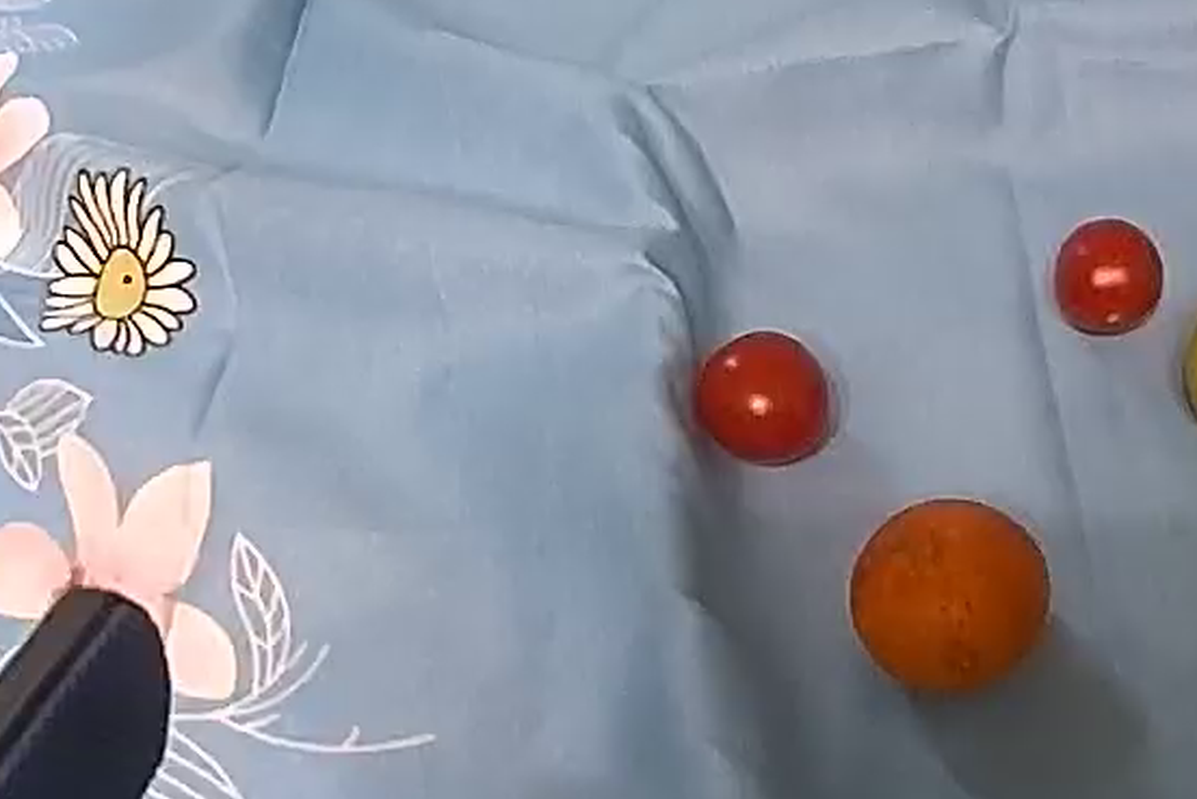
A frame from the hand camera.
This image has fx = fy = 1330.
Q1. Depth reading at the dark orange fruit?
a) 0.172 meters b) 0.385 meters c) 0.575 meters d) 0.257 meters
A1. d

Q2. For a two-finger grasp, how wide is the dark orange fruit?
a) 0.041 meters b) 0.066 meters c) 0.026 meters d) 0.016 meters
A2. a

